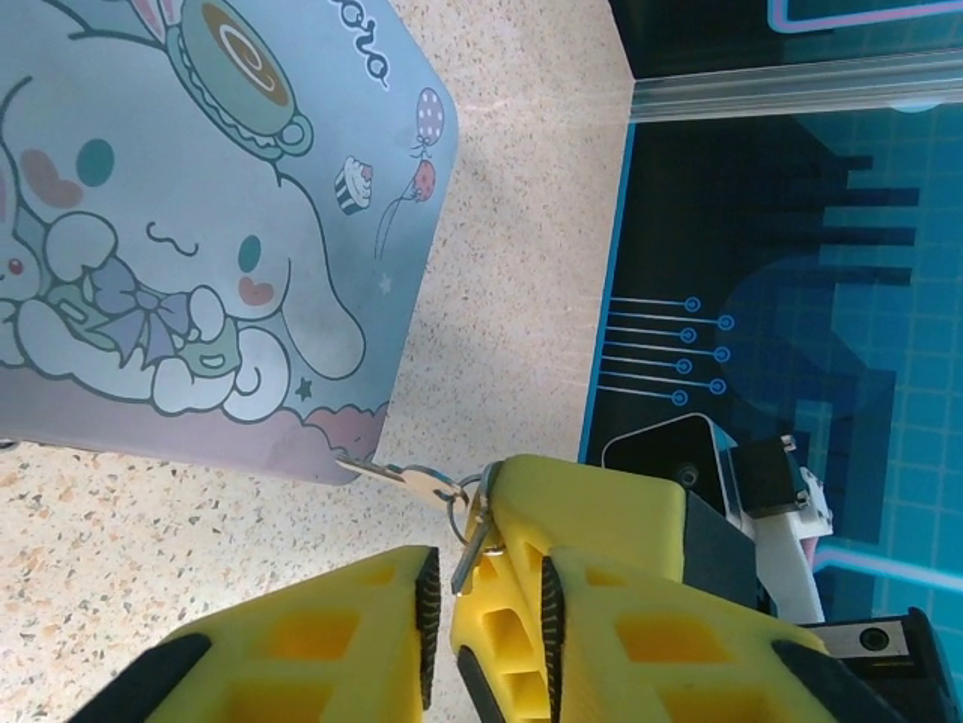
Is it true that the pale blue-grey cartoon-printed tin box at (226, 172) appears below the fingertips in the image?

No.

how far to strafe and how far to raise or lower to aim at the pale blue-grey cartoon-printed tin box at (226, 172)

Move the gripper 5 cm to the left and 5 cm up.

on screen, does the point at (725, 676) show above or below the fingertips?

The point at (725, 676) appears below the fingertips in the picture.

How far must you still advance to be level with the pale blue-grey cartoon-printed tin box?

Estimated 6 cm.

